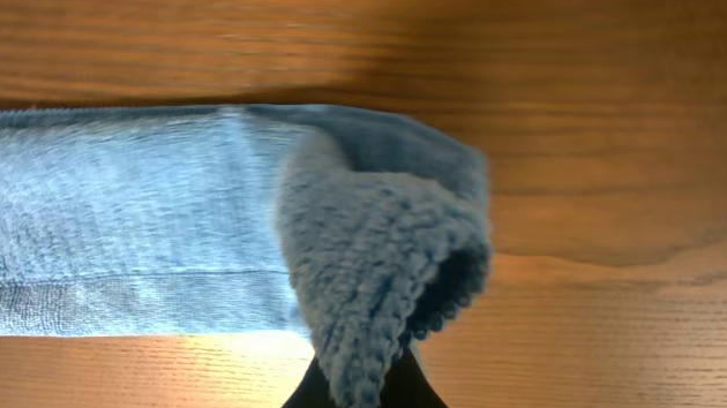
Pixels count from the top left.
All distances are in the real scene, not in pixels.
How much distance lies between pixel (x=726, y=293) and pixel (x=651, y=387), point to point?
approx 6.2 cm
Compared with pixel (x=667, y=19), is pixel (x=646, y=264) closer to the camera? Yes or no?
No
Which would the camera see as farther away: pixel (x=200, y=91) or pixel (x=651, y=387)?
pixel (x=651, y=387)
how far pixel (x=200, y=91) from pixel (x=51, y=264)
The distance is about 11.9 cm.
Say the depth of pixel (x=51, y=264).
Around 18.4 cm.
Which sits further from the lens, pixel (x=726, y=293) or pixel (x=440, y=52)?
Looks like pixel (x=726, y=293).
